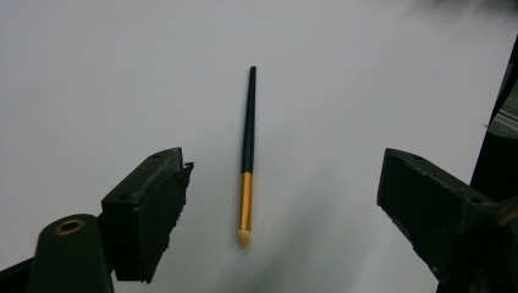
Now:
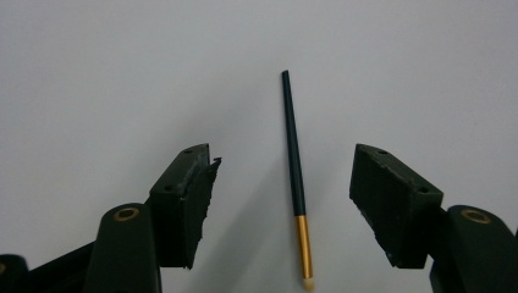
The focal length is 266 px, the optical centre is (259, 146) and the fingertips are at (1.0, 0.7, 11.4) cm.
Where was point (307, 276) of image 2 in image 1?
[243, 227]
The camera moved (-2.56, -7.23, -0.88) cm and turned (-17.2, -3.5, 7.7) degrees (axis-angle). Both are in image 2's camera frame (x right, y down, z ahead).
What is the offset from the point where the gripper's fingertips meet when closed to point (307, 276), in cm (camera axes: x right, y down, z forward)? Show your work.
Match in image 1: (243, 227)
Lens distortion: small
Without the rotation = (243, 227) rotated by (17.2, 3.5, -7.7) degrees = (265, 145)
Parallax in y = 145 - 276 = -131 px
Pixels from centre = 145 - 146 = -1 px
Depth = (focal length * move down - pixels from centre * move ahead) / parallax = (266 * (-7.23) - (-1) * (-0.88)) / (-131) = (-1923.18 - 0.88) / (-131) = -1924.06 / (-131) = 14.7 cm
Right of the camera = (x - centre x) * depth / focal length = (307 - 259) * 14.7 / 266 = 2.7 cm
Down from the camera = (y - centre y) * depth / focal length = (276 - 146) * 14.7 / 266 = 7.2 cm
From the fingertips = (right, down, depth) - fingertips = (2.7, 7.2, 14.7) - (1.0, 0.7, 11.4) = (1.7, 6.5, 3.3) cm
Between the fingers? no
